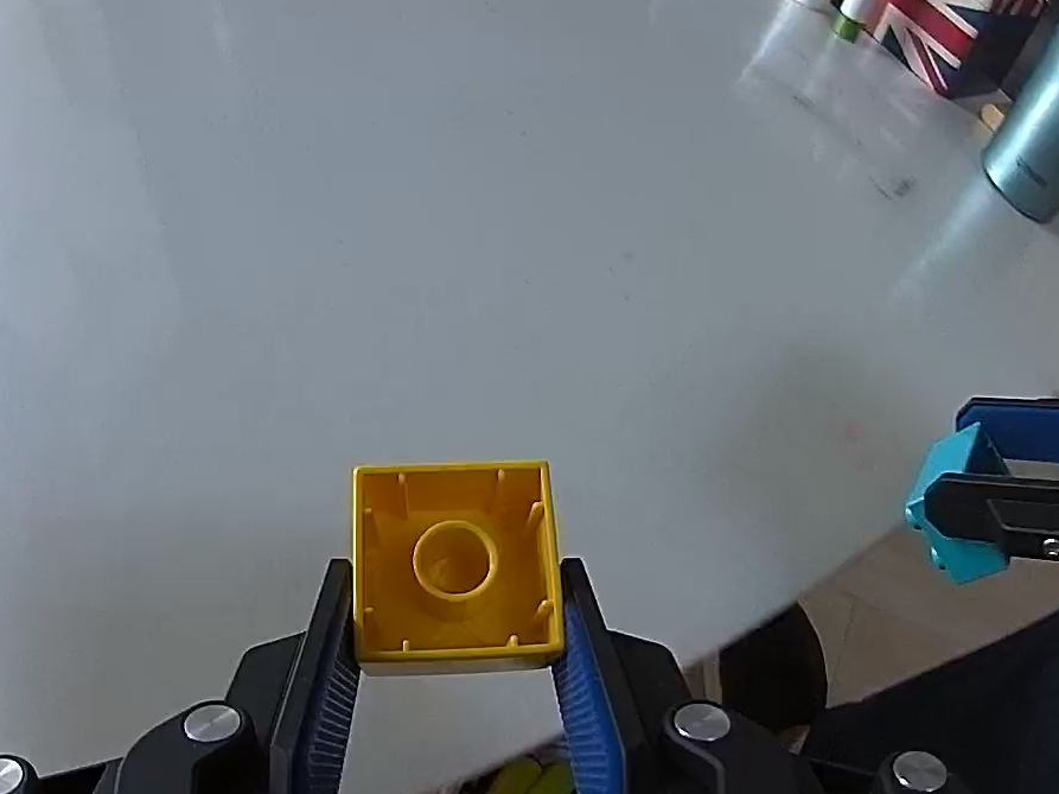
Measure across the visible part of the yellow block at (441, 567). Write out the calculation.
Actual span ~ 3.3 cm
Endpoints: (354, 570), (558, 564)
Apparent span = sqrt((558 - 354)**2 + (570 - 564)**2) = 204 px
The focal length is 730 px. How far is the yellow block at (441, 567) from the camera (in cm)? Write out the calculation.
Depth = focal length * actual span / apparent span = 730 * 3.3 / 204 = 11.8 cm
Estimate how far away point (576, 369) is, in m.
0.250
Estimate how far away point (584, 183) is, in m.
0.299
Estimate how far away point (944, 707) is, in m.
0.345
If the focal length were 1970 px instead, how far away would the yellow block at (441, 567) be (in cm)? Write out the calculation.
Depth = focal length * actual span / apparent span = 1970 * 3.3 / 204 = 31.9 cm
